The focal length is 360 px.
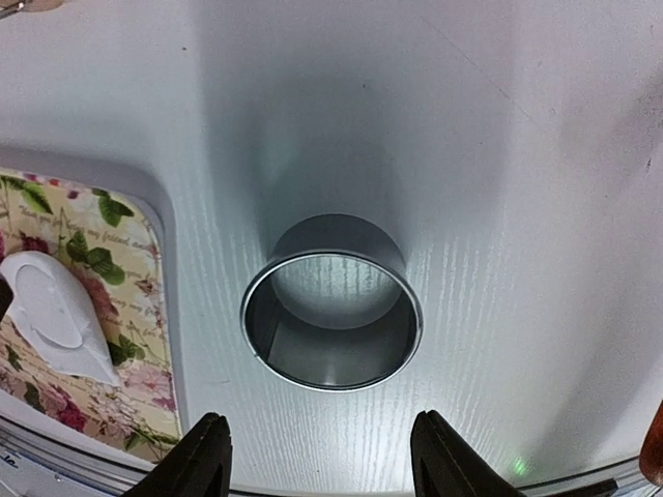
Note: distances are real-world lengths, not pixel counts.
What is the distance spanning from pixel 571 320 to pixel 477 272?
2.55 inches

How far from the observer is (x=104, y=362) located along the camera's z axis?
17.1cm

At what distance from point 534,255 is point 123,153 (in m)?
0.175

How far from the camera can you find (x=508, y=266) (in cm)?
13.6

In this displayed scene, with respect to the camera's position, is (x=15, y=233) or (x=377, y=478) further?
(x=377, y=478)

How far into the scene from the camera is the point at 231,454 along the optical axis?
0.080m

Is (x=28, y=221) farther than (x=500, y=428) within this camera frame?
No

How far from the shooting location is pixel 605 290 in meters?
0.136

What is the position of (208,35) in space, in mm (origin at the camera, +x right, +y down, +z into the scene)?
(-40, -75, 105)

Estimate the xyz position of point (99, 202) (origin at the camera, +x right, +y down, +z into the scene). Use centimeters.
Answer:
(-9.9, -2.1, 13.5)

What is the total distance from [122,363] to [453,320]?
0.182m

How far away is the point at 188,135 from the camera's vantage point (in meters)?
0.123

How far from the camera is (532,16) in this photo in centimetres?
9.1

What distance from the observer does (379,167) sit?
0.403 feet

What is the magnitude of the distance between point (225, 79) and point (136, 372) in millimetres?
168

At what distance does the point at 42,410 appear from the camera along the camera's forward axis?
0.700ft

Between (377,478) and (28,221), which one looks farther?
(377,478)
